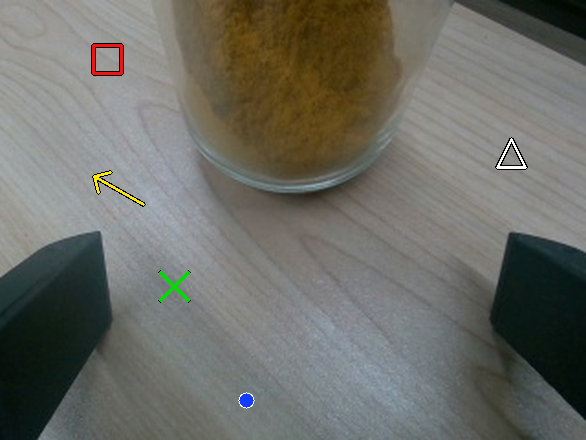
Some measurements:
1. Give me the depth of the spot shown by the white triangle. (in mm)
About 97 millimetres.
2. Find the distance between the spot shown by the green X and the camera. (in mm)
About 78 millimetres.
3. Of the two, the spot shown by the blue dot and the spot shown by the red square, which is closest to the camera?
The spot shown by the blue dot.
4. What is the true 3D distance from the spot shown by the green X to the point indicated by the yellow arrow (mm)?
About 34 millimetres.
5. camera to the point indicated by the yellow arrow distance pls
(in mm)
About 88 millimetres.
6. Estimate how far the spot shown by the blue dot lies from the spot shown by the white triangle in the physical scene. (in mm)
About 81 millimetres.
